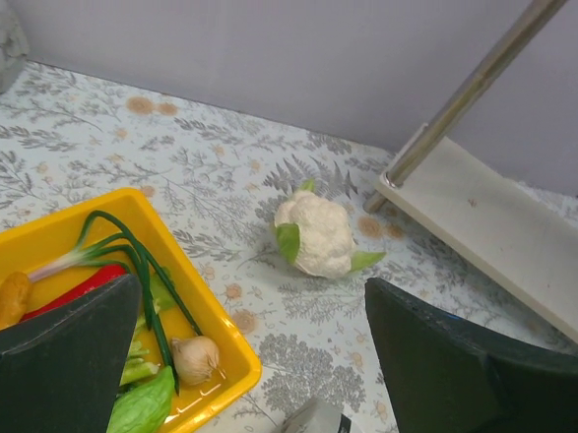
find the forward offset of the yellow tray at (23, 248) from the fingertips along the gripper's pointing direction
[A] 7 centimeters
[B] 15 centimeters
Answer:
B
Looking at the image, how far left or right of the fingertips is the yellow tray at (23, 248)?
[A] 22 centimeters to the right
[B] 22 centimeters to the left
Answer:
B
